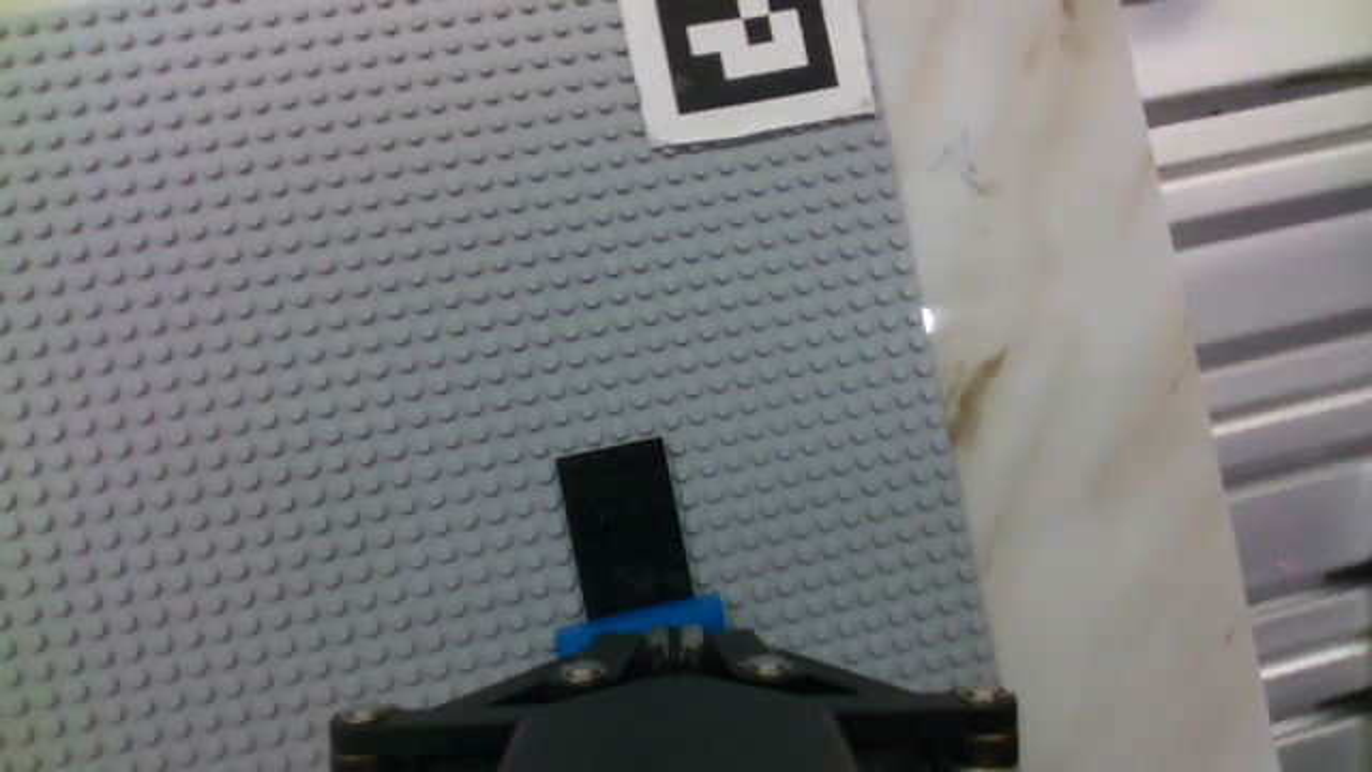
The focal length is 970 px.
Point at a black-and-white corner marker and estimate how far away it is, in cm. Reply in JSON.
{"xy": [751, 65], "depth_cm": 28.9}
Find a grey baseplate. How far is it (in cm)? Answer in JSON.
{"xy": [378, 288], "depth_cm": 27.5}
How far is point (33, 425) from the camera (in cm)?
26.3
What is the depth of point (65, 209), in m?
0.265
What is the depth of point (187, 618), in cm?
26.5
